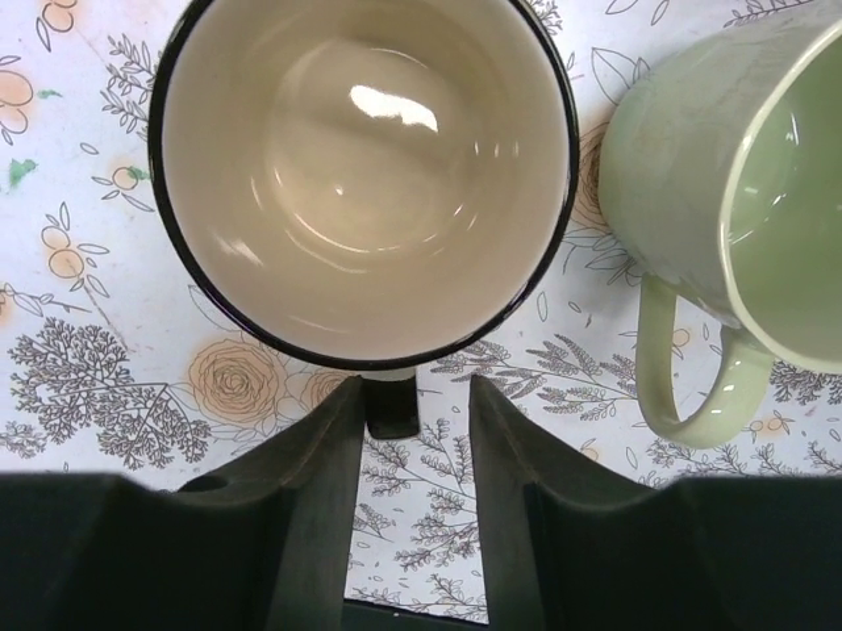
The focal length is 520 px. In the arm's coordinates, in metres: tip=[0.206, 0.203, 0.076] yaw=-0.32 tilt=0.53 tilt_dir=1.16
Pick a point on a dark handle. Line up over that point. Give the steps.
Dark handle: at (391, 408)
Spot straight below the gripper: (416, 387)
Error right in the image ≈ -0.008 m
Error up in the image ≈ -0.005 m
Image right, in the arm's axes = (cos(yaw), sin(yaw)) = (cos(-0.32), sin(-0.32)) = (0.949, -0.315)
Image up, in the arm's axes = (-sin(yaw), cos(yaw)) = (0.315, 0.949)
Move = error right · image right + error up · image up = -0.008 · (0.949, -0.315) + (-0.005) · (0.315, 0.949) = (-0.009, -0.002) m
New position = tip + move = (0.206, 0.203) + (-0.009, -0.002) = (0.197, 0.201) m
Distance to move = √((-0.009)² + (-0.002)²) = 0.009 m
Lined up before moving (within 0.02 m)? 0.009 < 0.02, so yes
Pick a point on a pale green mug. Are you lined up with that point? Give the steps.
Pale green mug: at (684, 171)
Spot straight below the gripper: (416, 387)
Error right in the image ≈ 0.066 m
Error up in the image ≈ 0.061 m
Image right, in the arm's axes = (cos(yaw), sin(yaw)) = (cos(-0.32), sin(-0.32)) = (0.949, -0.315)
Image up, in the arm's axes = (-sin(yaw), cos(yaw)) = (0.315, 0.949)
Move = error right · image right + error up · image up = 0.066 · (0.949, -0.315) + 0.061 · (0.315, 0.949) = (0.082, 0.037) m
New position = tip + move = (0.206, 0.203) + (0.082, 0.037) = (0.288, 0.240) m
Distance to move = √(0.082² + 0.037²) = 0.090 m
Lined up (within 0.02 m)? 0.090 ≥ 0.02, so no
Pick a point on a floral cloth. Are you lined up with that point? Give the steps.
Floral cloth: at (79, 355)
Spot straight below the gripper: (416, 387)
Error right in the image ≈ -0.135 m
Error up in the image ≈ -0.015 m (measured in the arm's xy plane; from this camera angle, the point appears above the landing spot)
Image right, in the arm's axes = (cos(yaw), sin(yaw)) = (cos(-0.32), sin(-0.32)) = (0.949, -0.315)
Image up, in the arm's axes = (-sin(yaw), cos(yaw)) = (0.315, 0.949)
Move = error right · image right + error up · image up = -0.135 · (0.949, -0.315) + (-0.015) · (0.315, 0.949) = (-0.133, 0.028) m
New position = tip + move = (0.206, 0.203) + (-0.133, 0.028) = (0.073, 0.231) m
Distance to move = √((-0.133)² + 0.028²) = 0.136 m
Lined up (within 0.02 m)? 0.136 ≥ 0.02, so no
